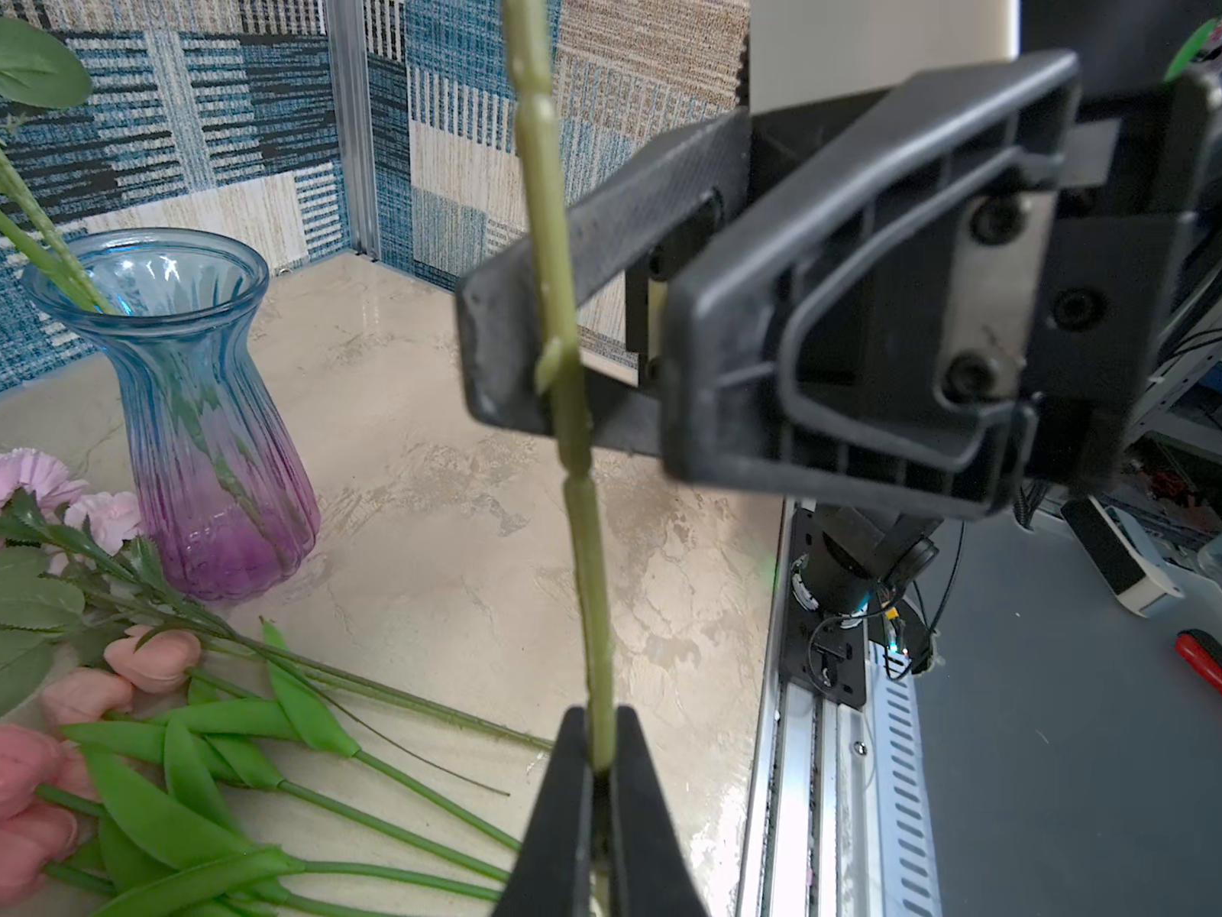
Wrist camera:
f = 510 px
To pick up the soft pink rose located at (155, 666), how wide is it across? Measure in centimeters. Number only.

4.3

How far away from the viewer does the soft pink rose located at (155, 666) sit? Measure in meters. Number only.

0.308

